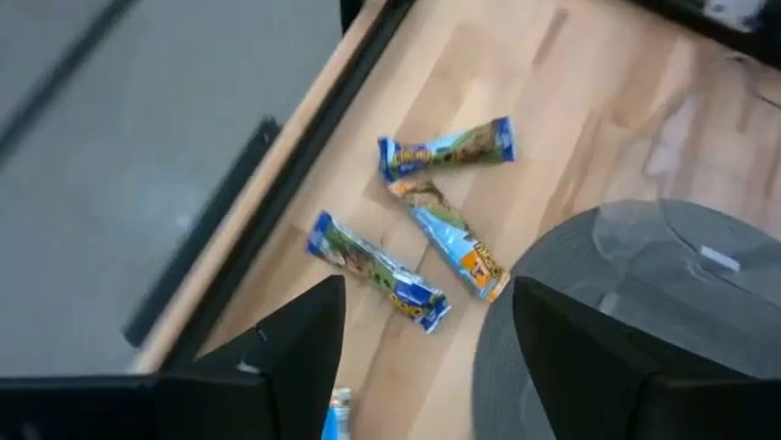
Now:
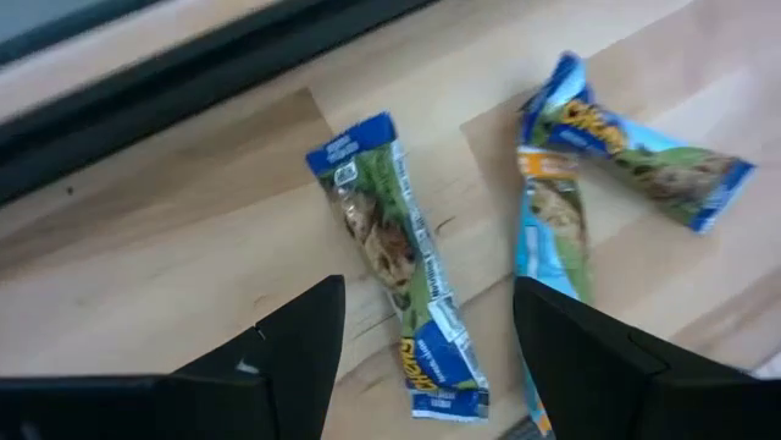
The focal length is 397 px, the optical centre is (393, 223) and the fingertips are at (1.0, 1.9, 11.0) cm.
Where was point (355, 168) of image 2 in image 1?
[325, 240]
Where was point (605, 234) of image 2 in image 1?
[465, 192]
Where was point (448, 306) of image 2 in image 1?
[403, 270]
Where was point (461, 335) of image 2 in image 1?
[416, 278]
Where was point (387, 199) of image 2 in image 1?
[345, 243]
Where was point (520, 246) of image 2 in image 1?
[421, 224]
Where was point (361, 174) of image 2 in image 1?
[329, 241]
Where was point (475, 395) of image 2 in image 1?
[443, 303]
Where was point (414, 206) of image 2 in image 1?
[357, 238]
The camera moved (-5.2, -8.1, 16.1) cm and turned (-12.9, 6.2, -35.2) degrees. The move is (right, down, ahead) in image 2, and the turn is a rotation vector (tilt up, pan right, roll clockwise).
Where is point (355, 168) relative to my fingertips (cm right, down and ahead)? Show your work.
In image 1: (325, 240)
Lens distortion: small
With the camera's turn undone = (325, 240) rotated by (12.9, -6.2, 35.2) degrees = (310, 96)
Parallax in y = 96 - 168 = -72 px
Pixels from centre = 96 - 223 = -127 px
Depth = (focal length × move down - pixels from centre × move ahead) / parallax = (397 × (-8.1) - (-127) × 16.1) / (-72) = (-3215.7 - (-2044.7)) / (-72) = -1171 / (-72) = 16.3 cm
Right of the camera = (x - centre x) × depth / focal length = (355 - 393) × 16.3 / 397 = -1.6 cm
Down from the camera = (y - centre y) × depth / focal length = (168 - 223) × 16.3 / 397 = -2.3 cm
Offset = (right, down, depth) - fingertips = (-1.6, -2.3, 16.3) - (1.0, 1.9, 11.0) = (-2.6, -4.2, 5.3) cm
Between the fingers? no
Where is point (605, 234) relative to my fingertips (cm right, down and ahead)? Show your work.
In image 1: (465, 192)
Lens distortion: small
With the camera's turn undone = (465, 192) rotated by (12.9, -6.2, 35.2) degrees = (457, 142)
Parallax in x = 457 - 605 = -148 px
Pixels from centre = 457 - 393 = 64 px
Depth = (focal length × move right - pixels from centre × move ahead) / parallax = (397 × (-5.2) - 64 × 16.1) / (-148) = (-2064.4 - 1030.4) / (-148) = -3094.8 / (-148) = 20.9 cm
Right of the camera ≈ 11.3 cm
Down from the camera ≈ 0.5 cm
Offset = (right, down, depth) - fingertips = (11.3, 0.5, 20.9) - (1.0, 1.9, 11.0) = (10.3, -1.4, 9.9) cm
Between the fingers? no
